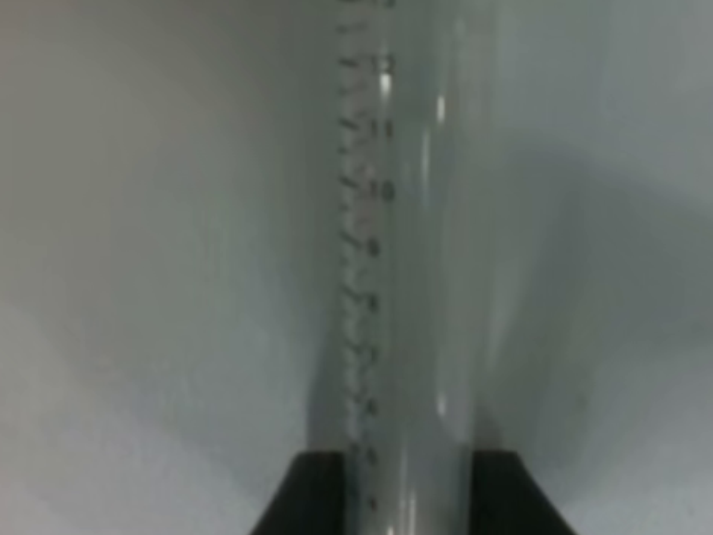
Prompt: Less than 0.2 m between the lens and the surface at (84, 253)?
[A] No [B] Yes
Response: B

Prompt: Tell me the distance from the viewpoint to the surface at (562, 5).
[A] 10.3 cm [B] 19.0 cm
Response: A

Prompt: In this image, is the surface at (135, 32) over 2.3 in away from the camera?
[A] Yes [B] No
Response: A

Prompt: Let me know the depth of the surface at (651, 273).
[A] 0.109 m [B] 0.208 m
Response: A

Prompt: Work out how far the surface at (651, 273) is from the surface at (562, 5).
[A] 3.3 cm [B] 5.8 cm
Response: A

